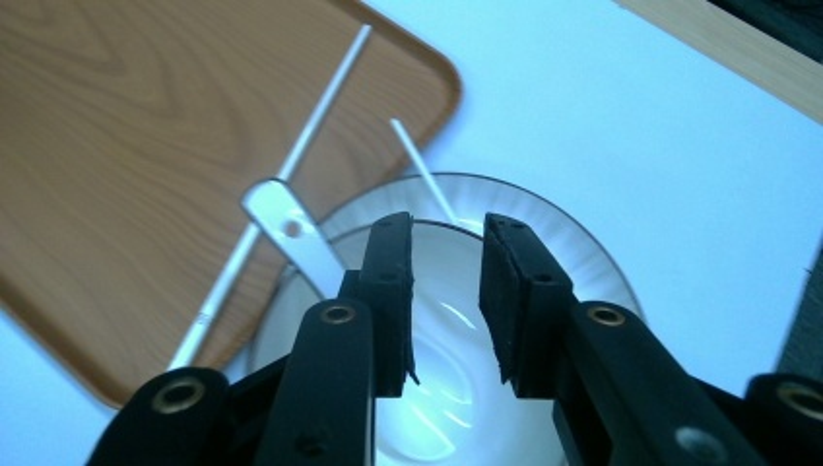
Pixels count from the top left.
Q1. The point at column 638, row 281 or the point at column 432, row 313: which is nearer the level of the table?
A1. The point at column 638, row 281

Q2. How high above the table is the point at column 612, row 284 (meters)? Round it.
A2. Approximately 0.03 meters

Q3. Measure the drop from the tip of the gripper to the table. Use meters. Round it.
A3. Approximately 0.12 meters

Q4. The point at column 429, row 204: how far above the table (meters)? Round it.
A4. Approximately 0.02 meters

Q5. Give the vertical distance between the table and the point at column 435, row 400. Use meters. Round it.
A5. Approximately 0.03 meters

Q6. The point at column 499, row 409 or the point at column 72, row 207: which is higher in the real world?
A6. The point at column 499, row 409

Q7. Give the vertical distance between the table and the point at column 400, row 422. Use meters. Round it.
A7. Approximately 0.03 meters

